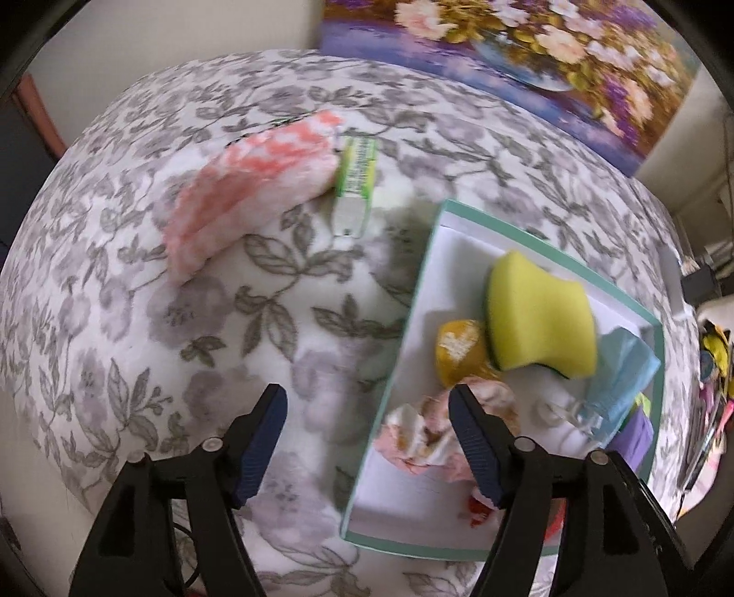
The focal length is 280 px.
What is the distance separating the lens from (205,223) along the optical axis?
0.547 feet

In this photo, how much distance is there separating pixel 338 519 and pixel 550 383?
0.595 ft

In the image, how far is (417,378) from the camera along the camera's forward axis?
17.4 cm

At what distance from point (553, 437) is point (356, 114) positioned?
0.355 m

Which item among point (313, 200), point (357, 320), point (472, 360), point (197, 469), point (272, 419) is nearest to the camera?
point (197, 469)

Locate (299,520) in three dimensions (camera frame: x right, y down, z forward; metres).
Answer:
(-0.043, 0.133, 0.143)

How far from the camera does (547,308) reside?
0.151 m

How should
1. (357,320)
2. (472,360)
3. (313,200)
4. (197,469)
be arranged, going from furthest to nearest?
(313,200) > (357,320) > (472,360) > (197,469)

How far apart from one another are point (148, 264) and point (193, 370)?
10.6 cm

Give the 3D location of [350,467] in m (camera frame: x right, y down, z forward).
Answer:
(-0.010, 0.095, 0.158)

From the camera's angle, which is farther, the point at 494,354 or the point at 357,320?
the point at 357,320

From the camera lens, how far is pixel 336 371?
6.87 inches

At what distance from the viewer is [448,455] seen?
13.3cm

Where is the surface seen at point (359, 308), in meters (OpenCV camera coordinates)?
(-0.004, -0.004, 0.188)

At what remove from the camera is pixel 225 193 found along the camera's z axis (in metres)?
0.163

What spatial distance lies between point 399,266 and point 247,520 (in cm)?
20.9

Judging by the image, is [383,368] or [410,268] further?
[410,268]

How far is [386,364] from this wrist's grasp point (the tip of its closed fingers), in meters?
0.050

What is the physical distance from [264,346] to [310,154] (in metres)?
0.135

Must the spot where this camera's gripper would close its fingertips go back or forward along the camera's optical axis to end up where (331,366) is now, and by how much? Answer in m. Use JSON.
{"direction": "forward", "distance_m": 0.045}

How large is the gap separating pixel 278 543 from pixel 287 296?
17.3 centimetres

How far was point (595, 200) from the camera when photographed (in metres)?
0.251

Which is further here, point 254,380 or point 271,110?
point 271,110

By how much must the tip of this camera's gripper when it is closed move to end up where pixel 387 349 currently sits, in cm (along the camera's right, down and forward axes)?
(1.4, -1.3, 5.1)

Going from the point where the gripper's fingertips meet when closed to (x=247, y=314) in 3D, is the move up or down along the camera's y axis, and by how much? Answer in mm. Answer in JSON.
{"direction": "up", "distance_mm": 35}

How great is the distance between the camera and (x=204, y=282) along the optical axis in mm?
184

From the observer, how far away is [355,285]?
0.192 m
